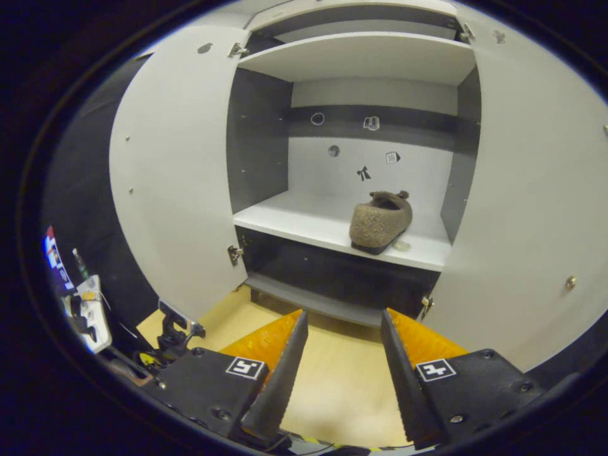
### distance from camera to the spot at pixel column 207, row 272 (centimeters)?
About 42.5 centimeters.

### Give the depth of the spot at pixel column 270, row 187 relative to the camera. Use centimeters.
Maybe 60.0 centimeters.

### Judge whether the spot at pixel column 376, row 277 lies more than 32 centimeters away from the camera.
yes

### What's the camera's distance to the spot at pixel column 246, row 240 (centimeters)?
Maybe 53.5 centimeters.

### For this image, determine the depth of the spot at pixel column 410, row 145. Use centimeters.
The camera is 44.4 centimeters from the spot at pixel column 410, row 145.

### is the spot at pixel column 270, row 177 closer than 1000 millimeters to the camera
yes

